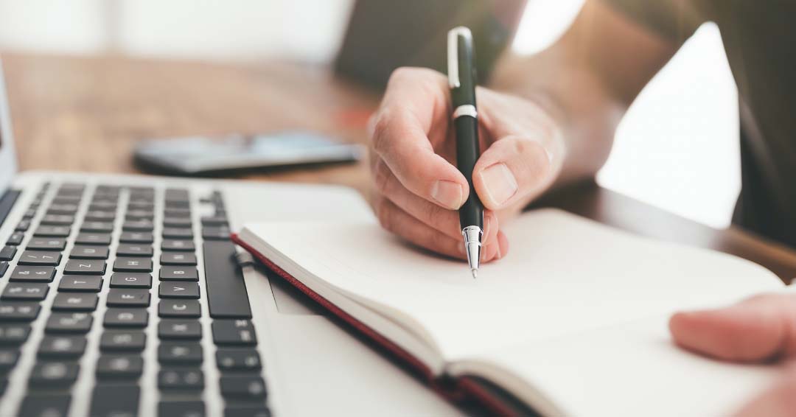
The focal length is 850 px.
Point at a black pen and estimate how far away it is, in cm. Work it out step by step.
Location: (466, 136)
Endpoints: (459, 26), (474, 277)
Size in the image = sqrt((474 - 459)**2 + (277 - 26)**2) = 251 px
Real size ~ 13.0 cm
Depth = focal length * real size / size in the image = 850 * 13.0 / 251 = 44.0 cm
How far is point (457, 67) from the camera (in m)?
0.48
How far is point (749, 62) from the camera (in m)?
0.61
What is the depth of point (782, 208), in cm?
60.1
